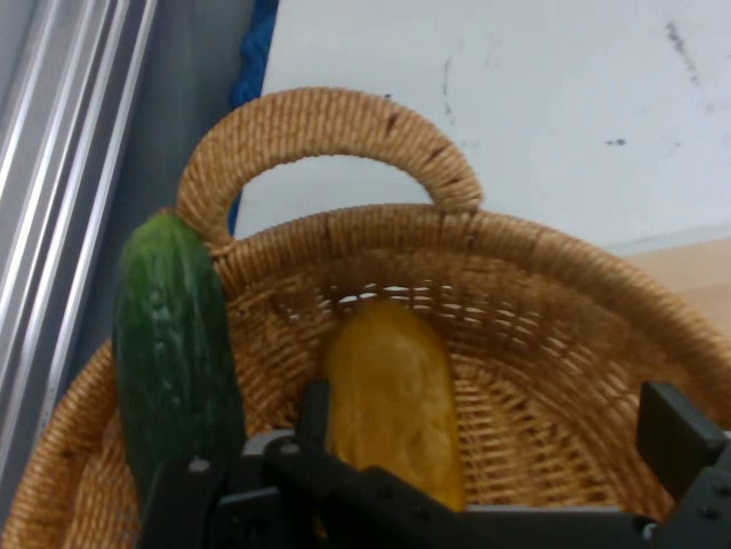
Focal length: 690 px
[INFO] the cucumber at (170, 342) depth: 0.205 m.
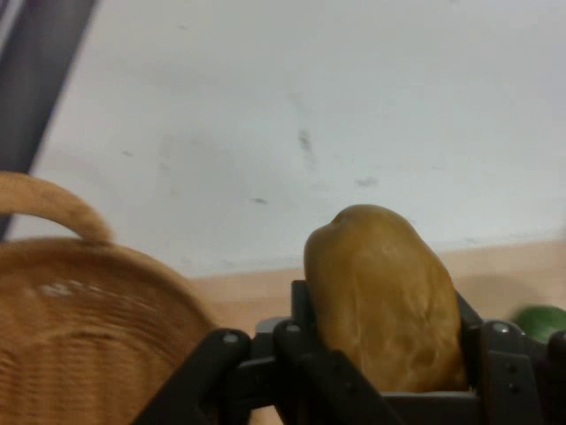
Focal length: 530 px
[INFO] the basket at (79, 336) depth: 0.352 m.
